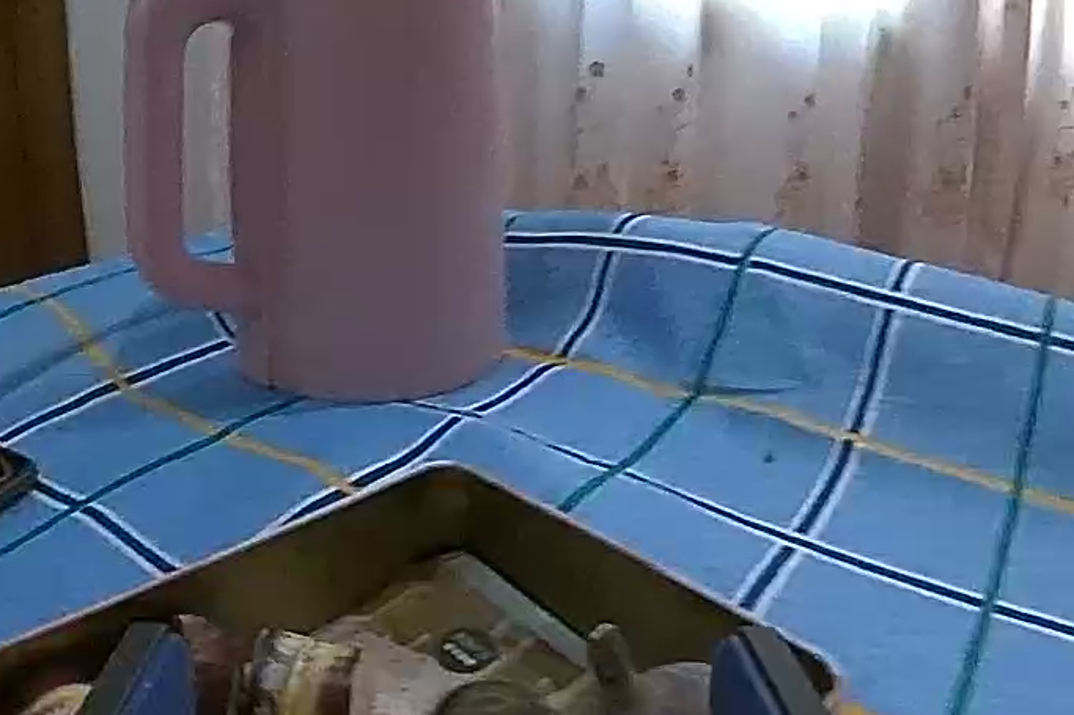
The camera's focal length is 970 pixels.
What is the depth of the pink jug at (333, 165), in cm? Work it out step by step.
Actual size ~ 16.9 cm
Edge pixels: (127, 172), (500, 161)
Size in pixels = sqrt((500 - 127)**2 + (172 - 161)**2) = 373 px
Distance from the camera = focal length * actual size / size in pixels = 970 * 16.9 / 373 = 43.9 cm
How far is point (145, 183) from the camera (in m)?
0.391
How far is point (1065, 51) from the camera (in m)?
1.341
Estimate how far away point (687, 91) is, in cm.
118.0
